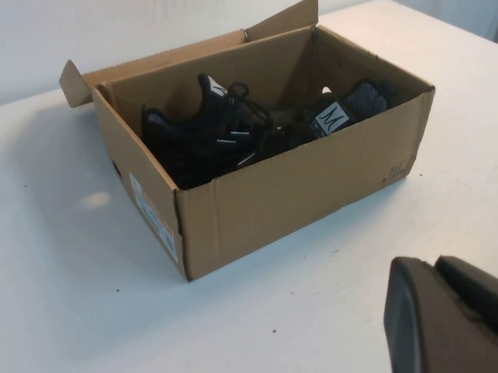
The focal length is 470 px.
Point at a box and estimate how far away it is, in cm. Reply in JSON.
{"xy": [296, 187], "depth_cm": 47.7}
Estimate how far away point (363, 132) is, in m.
0.483
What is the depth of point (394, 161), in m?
0.554
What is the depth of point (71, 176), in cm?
60.9
